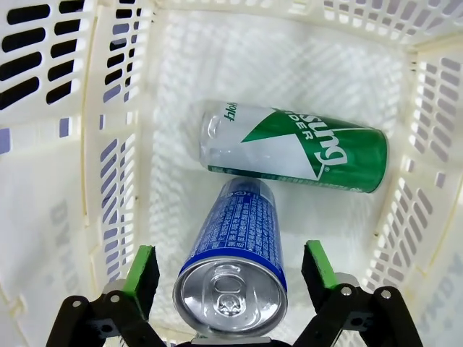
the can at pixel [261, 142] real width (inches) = 1.9
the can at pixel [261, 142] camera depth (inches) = 6.6
